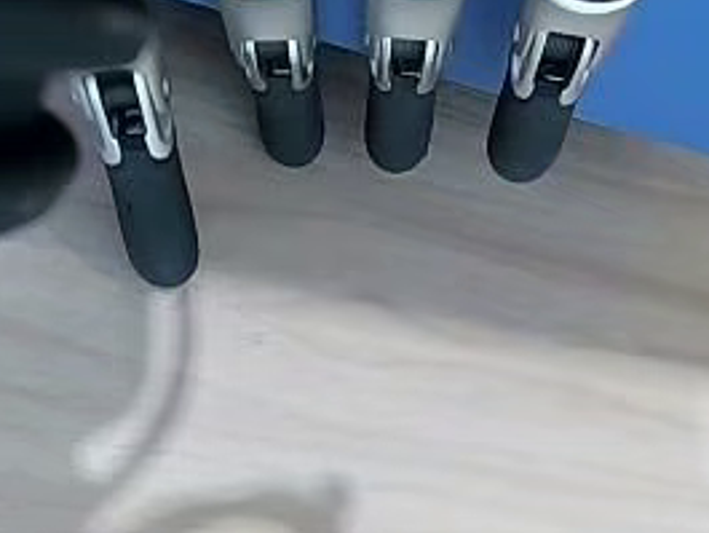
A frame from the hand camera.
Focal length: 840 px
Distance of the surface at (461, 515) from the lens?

15.5 centimetres

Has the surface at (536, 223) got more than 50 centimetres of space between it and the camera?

Nope

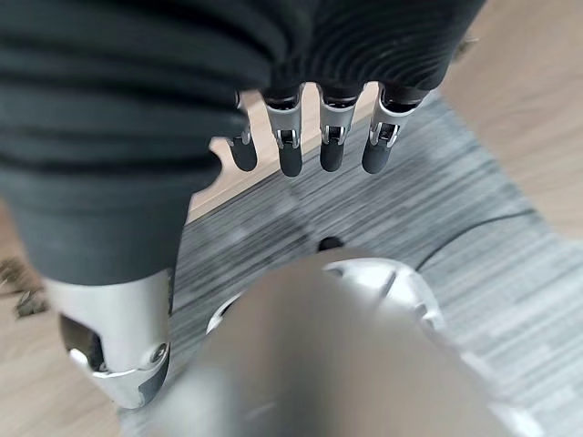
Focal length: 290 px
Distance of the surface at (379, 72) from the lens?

7.1 centimetres

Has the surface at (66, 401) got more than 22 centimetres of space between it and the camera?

Yep

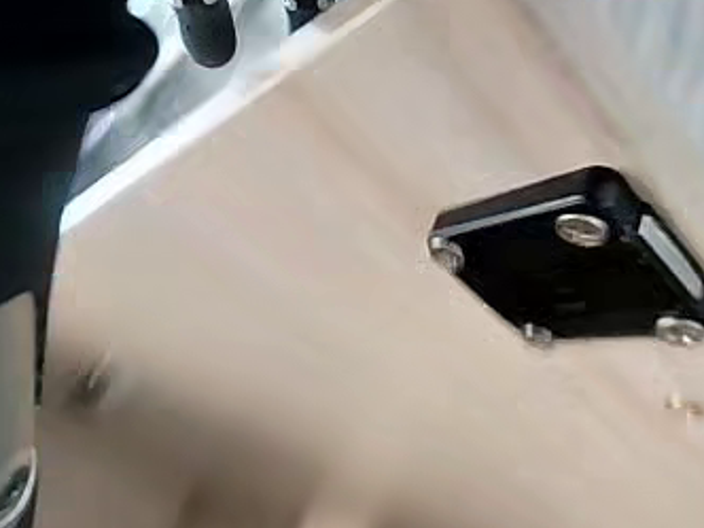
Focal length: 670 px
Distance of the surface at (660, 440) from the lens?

19.5 centimetres

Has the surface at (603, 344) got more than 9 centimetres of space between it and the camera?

Yep

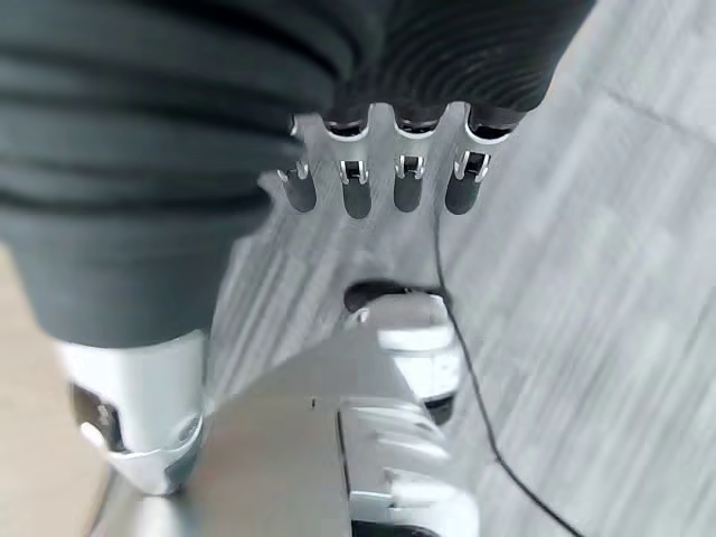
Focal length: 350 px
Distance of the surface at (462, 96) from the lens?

6.7 centimetres

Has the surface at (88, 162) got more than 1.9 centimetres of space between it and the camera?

Yep

